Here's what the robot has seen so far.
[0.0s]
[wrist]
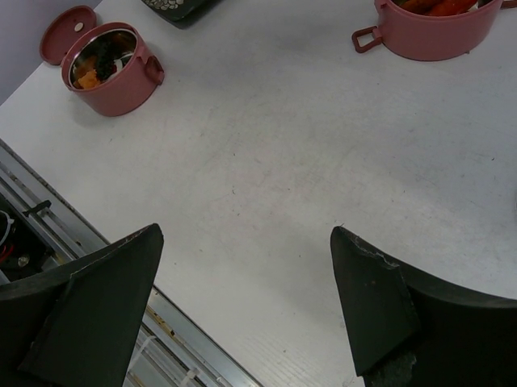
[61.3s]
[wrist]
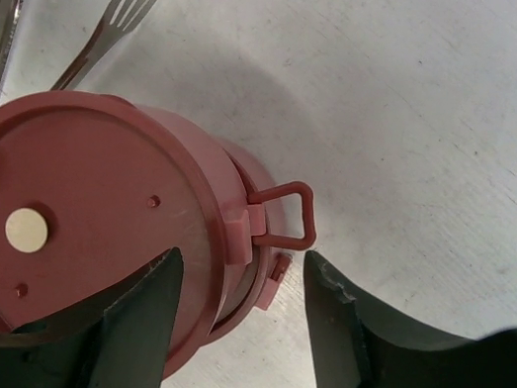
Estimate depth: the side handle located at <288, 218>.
297 millimeters
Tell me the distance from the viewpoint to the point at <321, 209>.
291 millimeters
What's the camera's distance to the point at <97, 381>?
68 millimeters
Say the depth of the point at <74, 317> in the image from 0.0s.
80 millimeters
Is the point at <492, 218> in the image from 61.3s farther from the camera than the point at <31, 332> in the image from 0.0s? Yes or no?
Yes
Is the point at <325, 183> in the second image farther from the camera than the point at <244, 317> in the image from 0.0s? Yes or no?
No
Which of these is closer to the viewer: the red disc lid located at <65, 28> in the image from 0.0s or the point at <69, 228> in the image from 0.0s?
The point at <69, 228> in the image from 0.0s
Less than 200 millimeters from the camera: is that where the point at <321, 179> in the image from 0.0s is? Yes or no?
No
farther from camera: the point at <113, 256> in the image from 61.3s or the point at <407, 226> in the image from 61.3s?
The point at <407, 226> in the image from 61.3s
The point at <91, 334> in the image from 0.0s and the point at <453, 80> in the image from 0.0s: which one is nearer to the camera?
The point at <91, 334> in the image from 0.0s
